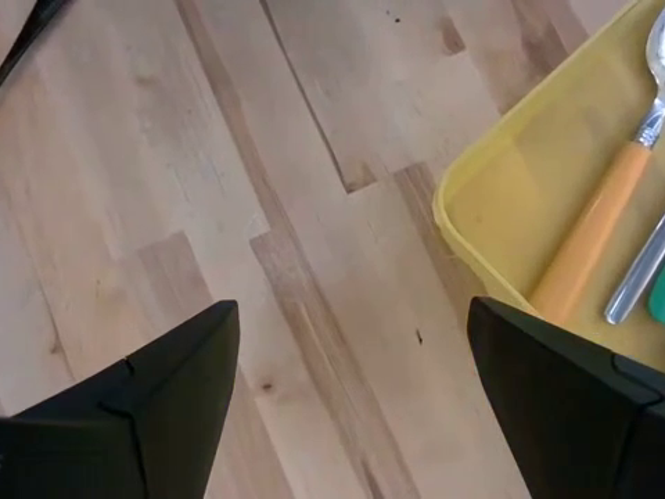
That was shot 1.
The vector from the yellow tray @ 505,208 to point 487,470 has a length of 5 in.
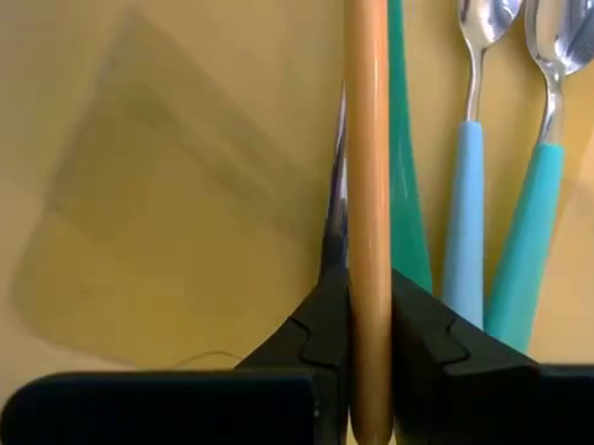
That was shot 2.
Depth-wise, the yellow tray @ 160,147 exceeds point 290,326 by 2 in.
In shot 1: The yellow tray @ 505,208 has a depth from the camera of 9 in.
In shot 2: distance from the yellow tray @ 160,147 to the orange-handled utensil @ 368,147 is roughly 3 in
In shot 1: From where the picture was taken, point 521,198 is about 9 in away.
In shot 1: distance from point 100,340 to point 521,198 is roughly 9 in
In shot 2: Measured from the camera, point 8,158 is 5 in away.
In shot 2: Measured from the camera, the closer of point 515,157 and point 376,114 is point 376,114.
